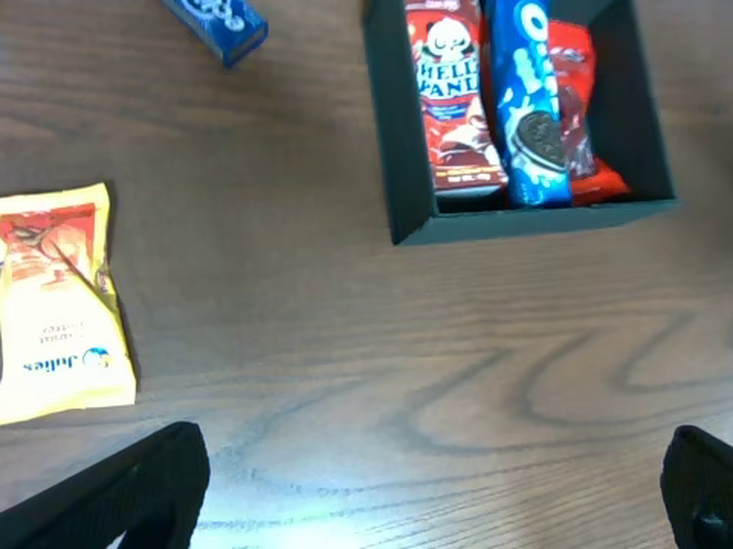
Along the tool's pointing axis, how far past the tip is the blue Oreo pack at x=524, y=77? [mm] about 295 millimetres
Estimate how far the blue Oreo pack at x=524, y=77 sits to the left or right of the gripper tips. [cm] right by 6.4 centimetres
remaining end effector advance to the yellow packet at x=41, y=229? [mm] about 183 millimetres
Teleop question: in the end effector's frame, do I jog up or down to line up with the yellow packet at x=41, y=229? down
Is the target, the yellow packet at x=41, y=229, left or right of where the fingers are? left
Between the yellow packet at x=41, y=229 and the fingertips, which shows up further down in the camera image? the fingertips
